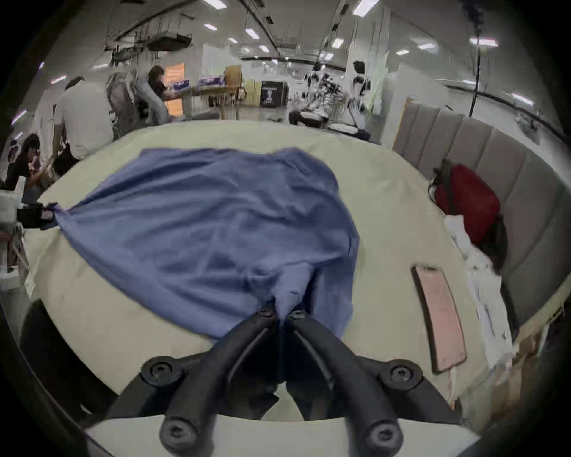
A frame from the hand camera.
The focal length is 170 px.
Q1. How far does pixel (x=335, y=162) lie from the point of view of this shot?
A1. 44.5 centimetres, roughly.

Q2. Give the 3D distance separating pixel (x=424, y=244) and pixel (x=213, y=114).
A2. Estimated: 151.0 centimetres.

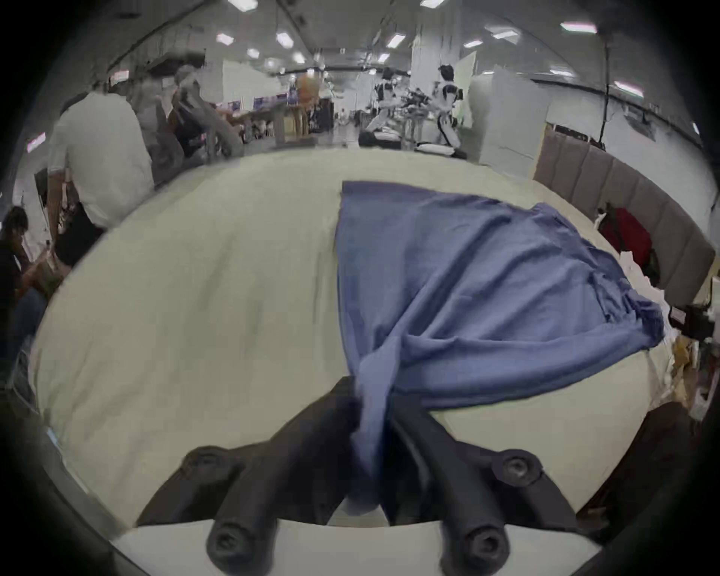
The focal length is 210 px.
Q3. How far does pixel (x=488, y=303) lie from the point of view of this shot?
A3. 20.2 centimetres, roughly.

Q4. Give the 3D distance separating pixel (x=345, y=301) and pixel (x=378, y=113).
A4. Estimated: 380.8 centimetres.

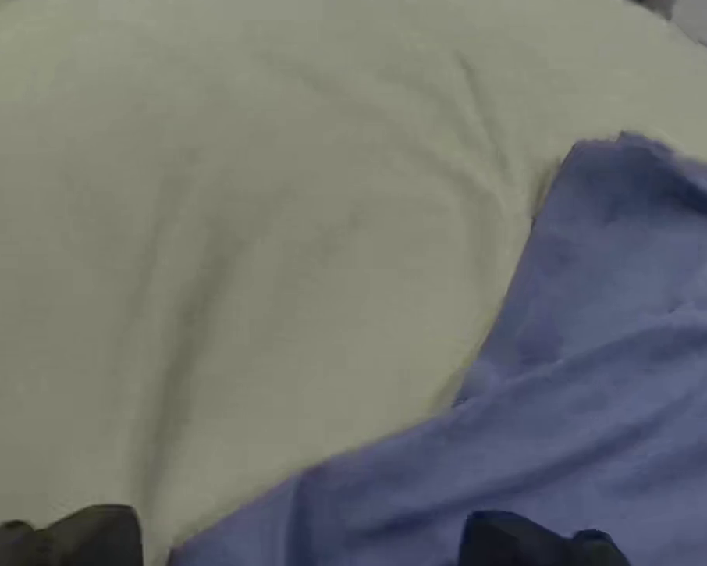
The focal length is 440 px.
Q5. How far does pixel (x=270, y=83) lie from the point of view of this shot?
A5. 24.6 centimetres, roughly.

Q6. Give the 3D distance separating pixel (x=276, y=451) and pixel (x=437, y=195).
A6. Estimated: 13.8 centimetres.

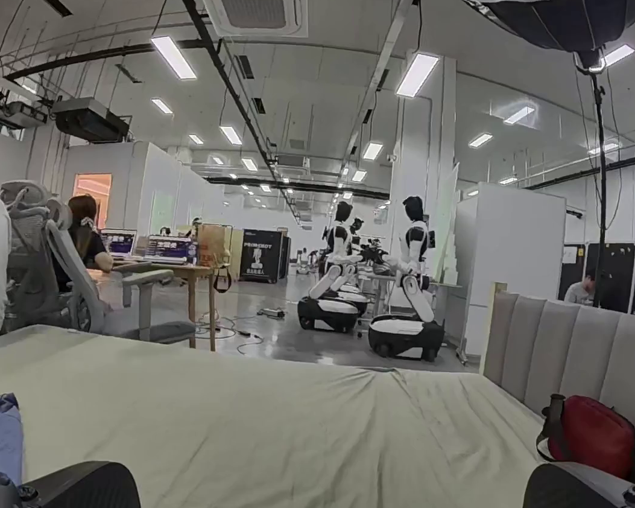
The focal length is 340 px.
Q7. How far does pixel (x=418, y=163) lie from the point of view of this shot?
A7. 607.3 centimetres, roughly.

Q8. Give the 3D distance separating pixel (x=469, y=210) and pixel (x=160, y=22).
A8. Estimated: 503.0 centimetres.

